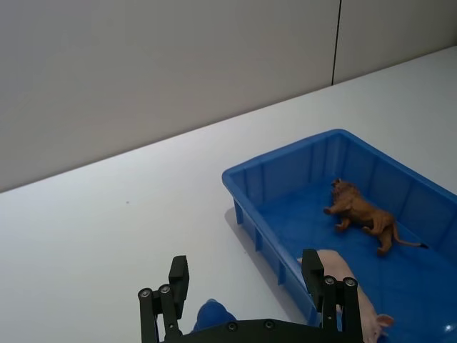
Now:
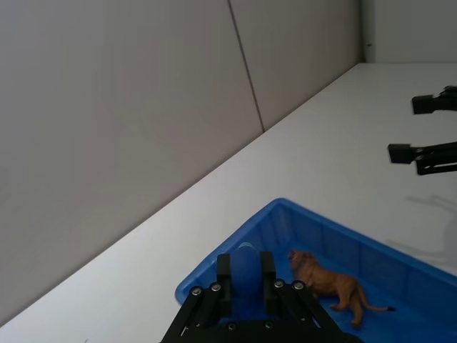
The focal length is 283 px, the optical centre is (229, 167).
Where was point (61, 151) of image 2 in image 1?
[147, 34]
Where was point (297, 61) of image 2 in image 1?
[393, 19]
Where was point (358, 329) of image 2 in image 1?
[382, 256]
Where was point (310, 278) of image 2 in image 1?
[350, 203]
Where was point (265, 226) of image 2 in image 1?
[318, 151]
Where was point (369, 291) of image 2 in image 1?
[403, 232]
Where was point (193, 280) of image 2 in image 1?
[241, 169]
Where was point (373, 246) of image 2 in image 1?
[427, 185]
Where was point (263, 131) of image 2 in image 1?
[332, 83]
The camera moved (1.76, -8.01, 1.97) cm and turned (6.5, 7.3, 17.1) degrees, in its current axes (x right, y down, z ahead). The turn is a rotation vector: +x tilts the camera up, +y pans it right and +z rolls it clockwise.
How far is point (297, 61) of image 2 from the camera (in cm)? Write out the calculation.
Match in image 1: (393, 19)
Lens distortion: small
With the camera's turn undone = (393, 19) rotated by (-6.5, -7.3, -17.1) degrees = (301, 32)
Disparity in y = 32 - 61 = -29 px
Pixels from centre = 32 - 167 = -135 px
Depth = (focal length × move down - pixels from centre × move ahead) / disparity = (283 × (-8.01) - (-135) × 1.97) / (-29) = (-2266.83 - (-265.95)) / (-29) = -2000.88 / (-29) = 69.0 cm
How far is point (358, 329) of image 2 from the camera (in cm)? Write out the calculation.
Match in image 1: (382, 256)
Lens distortion: small
With the camera's turn undone = (382, 256) rotated by (-6.5, -7.3, -17.1) degrees = (366, 242)
Disparity in y = 242 - 329 = -87 px
Pixels from centre = 242 - 167 = 75 px
Depth = (focal length × move down - pixels from centre × move ahead) / disparity = (283 × (-8.01) - 75 × 1.97) / (-87) = (-2266.83 - 147.75) / (-87) = -2414.58 / (-87) = 27.8 cm
